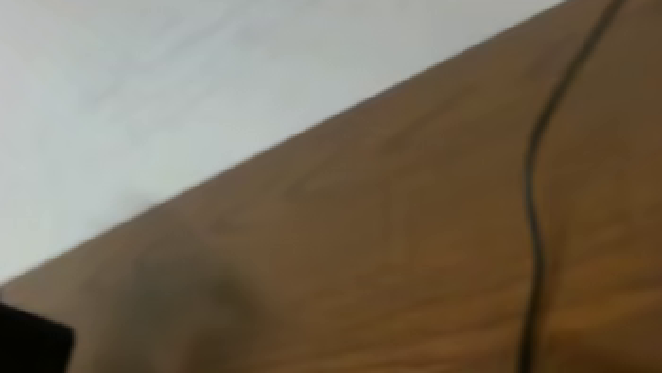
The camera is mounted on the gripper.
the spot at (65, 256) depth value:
80 cm.
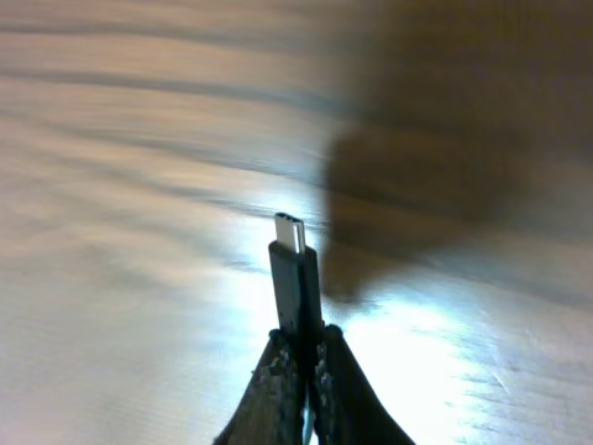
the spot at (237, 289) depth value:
11 cm.
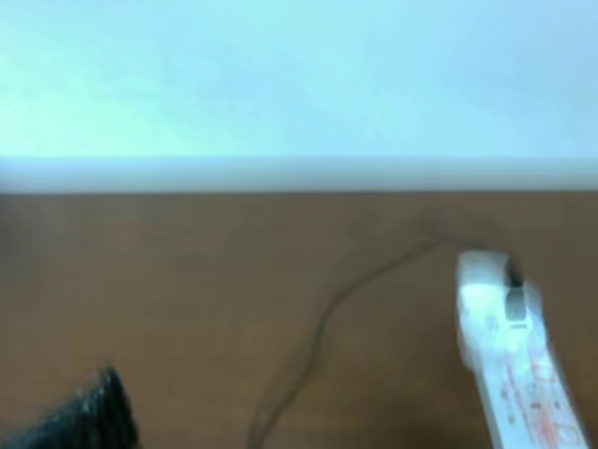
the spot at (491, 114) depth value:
58 cm.
